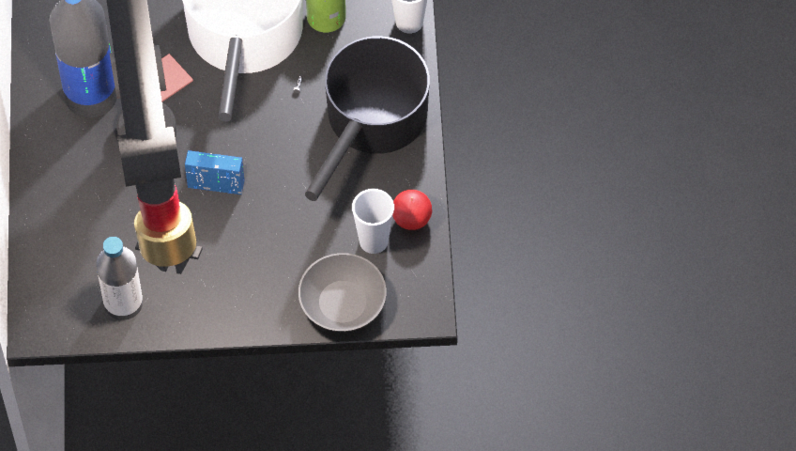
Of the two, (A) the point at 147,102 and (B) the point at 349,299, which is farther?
(B) the point at 349,299

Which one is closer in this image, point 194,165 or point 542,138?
point 194,165

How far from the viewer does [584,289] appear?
5653 millimetres

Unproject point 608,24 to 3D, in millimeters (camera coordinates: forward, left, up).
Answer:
(5949, -428, 407)

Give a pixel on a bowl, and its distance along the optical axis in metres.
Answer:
[342,291], 4.665 metres

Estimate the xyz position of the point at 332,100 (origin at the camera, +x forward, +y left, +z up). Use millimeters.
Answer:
(4839, 108, 207)

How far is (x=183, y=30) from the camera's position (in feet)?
16.115

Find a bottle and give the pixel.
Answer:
(119, 280)

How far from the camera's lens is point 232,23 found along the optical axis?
4.913 meters

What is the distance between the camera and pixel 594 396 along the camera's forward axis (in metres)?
5.541

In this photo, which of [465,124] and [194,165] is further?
[465,124]

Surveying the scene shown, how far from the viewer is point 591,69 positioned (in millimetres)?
5897

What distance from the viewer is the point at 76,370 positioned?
557.3 centimetres

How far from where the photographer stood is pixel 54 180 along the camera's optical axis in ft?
15.653

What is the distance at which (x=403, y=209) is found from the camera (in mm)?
4679

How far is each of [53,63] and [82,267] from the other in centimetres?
39.2

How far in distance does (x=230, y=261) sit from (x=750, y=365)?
4.268 ft

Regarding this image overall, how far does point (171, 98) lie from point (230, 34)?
155 millimetres

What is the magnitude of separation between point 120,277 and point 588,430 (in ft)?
4.239
